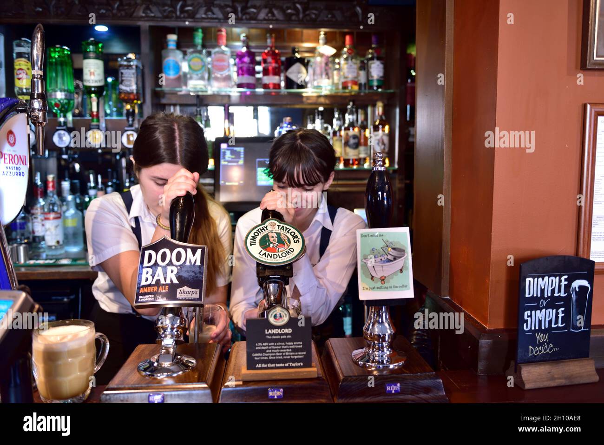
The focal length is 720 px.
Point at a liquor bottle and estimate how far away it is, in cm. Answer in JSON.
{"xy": [94, 86], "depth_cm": 267.4}
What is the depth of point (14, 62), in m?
2.666
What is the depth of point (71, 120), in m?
2.746
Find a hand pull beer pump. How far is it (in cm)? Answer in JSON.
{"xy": [174, 314], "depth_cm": 118.3}
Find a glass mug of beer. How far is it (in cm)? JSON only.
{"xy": [66, 360], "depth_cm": 112.0}
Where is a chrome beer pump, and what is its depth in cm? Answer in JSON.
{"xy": [377, 313], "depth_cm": 124.6}
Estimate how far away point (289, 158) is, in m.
1.676
